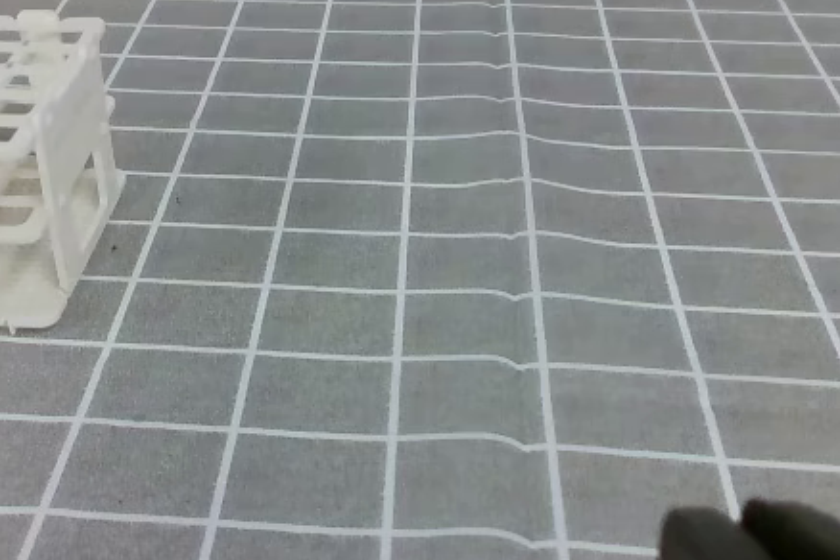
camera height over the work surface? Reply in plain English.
The camera is 221 millimeters above the work surface.
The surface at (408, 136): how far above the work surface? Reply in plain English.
Relative to the work surface, the height of the surface at (408, 136) is 0 millimeters.
